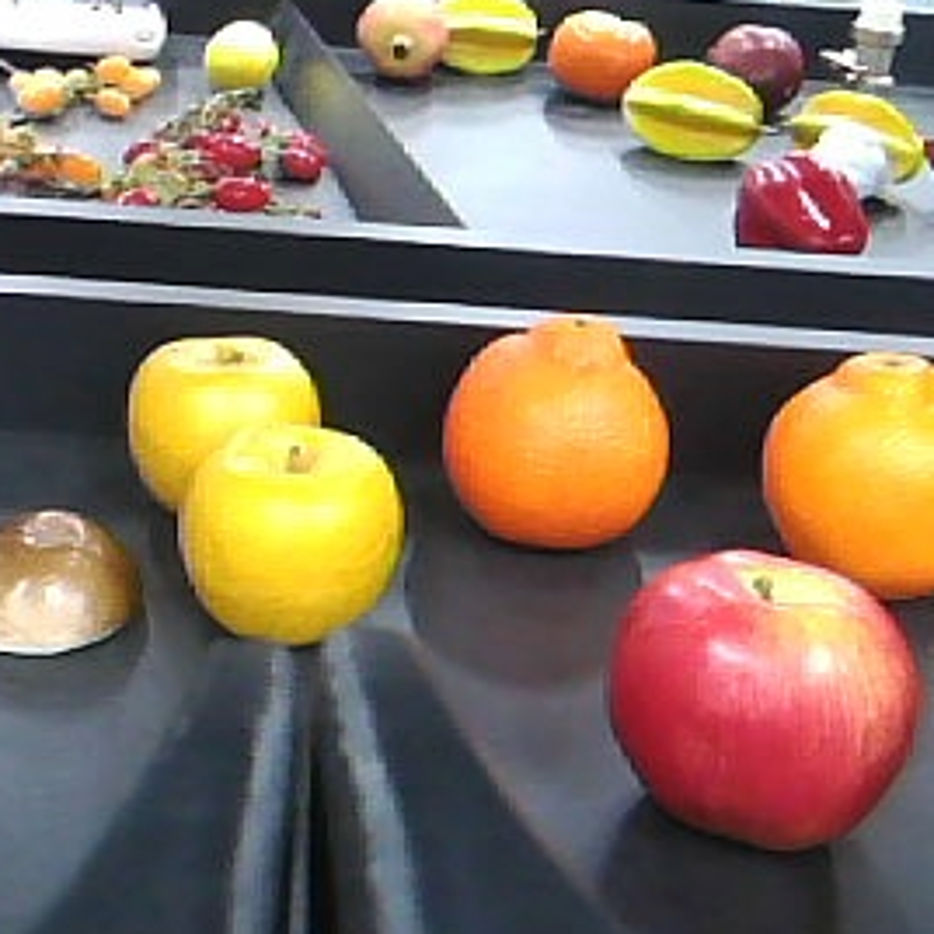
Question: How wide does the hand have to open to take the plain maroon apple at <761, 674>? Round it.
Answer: ~0.09 meters.

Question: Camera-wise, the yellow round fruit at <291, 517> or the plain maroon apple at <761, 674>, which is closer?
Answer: The plain maroon apple.

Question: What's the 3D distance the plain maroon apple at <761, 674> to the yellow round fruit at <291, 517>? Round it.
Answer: ~0.18 meters.

